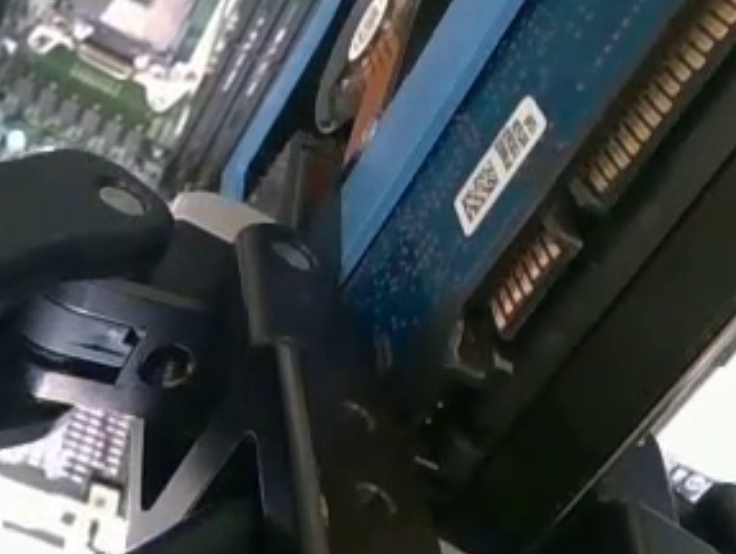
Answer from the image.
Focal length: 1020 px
(1) Ranking the spot at (450, 152) and the disk at (578, 160) by distance from the camera, which comes out farther? Tell me briefly.
Solution: That's the spot at (450, 152).
(2) i need the depth for the spot at (457, 226)
Tell me briefly.
Solution: That's 11.4 cm.
(3) Q: distance between the disk at (578, 160) and the spot at (568, 19)? Tell me briefly.
Solution: Looks like 1.9 cm.
(4) How far does the spot at (55, 270) lie from the point of view of this shot? Tell me briefly.
Solution: The spot at (55, 270) sits about 9.5 cm away.
(5) Find the depth of the spot at (416, 175). Tell me briefly.
Solution: 12.8 cm, roughly.
(6) What's the z-distance of the spot at (568, 19) from the camera? Tell me briefly.
Solution: Approximately 10.9 cm.
(7) please estimate depth for the spot at (547, 344)
Tell me briefly.
Solution: About 10.1 cm.
(8) depth from camera for the spot at (144, 383)
Tell me briefly.
Solution: 10.8 cm.
